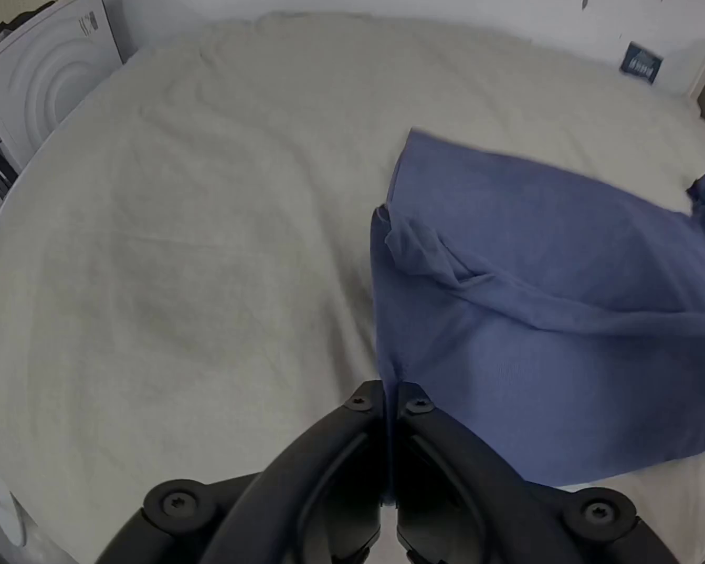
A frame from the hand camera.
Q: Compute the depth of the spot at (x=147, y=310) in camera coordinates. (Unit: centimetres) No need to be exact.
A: 22 cm
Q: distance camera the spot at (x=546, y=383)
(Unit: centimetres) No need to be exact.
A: 17 cm
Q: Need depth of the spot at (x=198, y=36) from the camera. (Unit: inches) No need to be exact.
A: 23 in
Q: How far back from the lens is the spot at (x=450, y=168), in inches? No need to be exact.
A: 10 in
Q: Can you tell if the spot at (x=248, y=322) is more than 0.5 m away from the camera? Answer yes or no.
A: no
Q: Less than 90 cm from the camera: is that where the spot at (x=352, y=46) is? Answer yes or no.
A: yes
